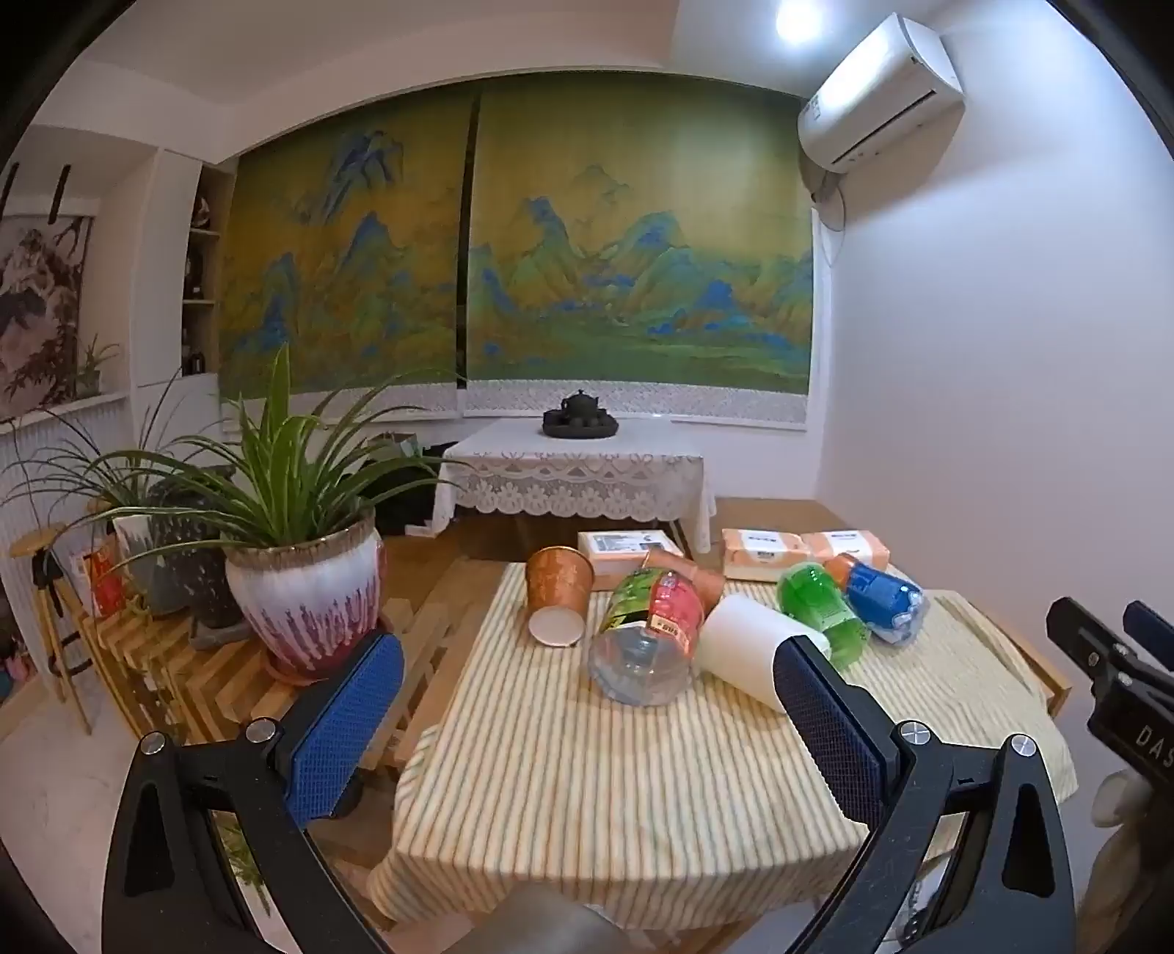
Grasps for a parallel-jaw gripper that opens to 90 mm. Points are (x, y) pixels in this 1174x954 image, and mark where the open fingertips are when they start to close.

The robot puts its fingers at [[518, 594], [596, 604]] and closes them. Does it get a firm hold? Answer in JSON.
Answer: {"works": true}

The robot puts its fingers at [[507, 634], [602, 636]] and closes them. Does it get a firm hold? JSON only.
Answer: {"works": false, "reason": "slips"}

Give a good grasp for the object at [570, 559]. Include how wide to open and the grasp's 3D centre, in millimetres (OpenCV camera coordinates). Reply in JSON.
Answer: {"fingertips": [[517, 587], [600, 590]], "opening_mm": 84, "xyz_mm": [-30, 90, 449]}

